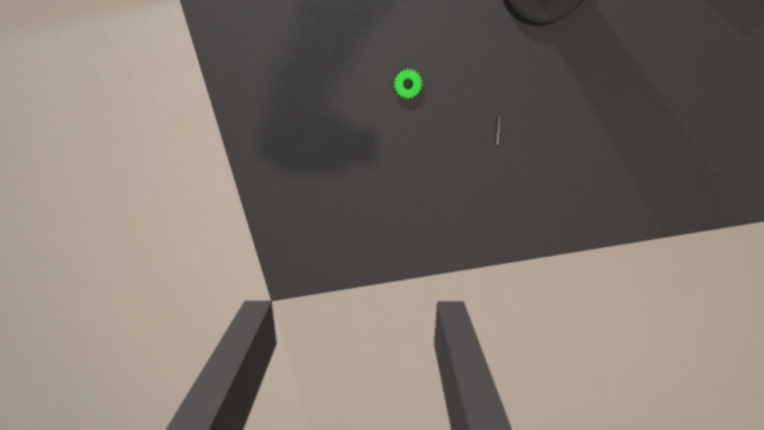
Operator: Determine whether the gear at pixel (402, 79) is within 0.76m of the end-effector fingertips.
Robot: Yes
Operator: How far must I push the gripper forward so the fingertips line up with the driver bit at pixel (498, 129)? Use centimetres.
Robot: 29.7cm
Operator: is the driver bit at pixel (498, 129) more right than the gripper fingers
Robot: Yes
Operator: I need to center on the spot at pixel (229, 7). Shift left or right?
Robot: Left
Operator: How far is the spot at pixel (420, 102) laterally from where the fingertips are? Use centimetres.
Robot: Right: 5.8cm
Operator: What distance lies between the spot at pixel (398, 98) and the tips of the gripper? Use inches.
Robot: 12.6in
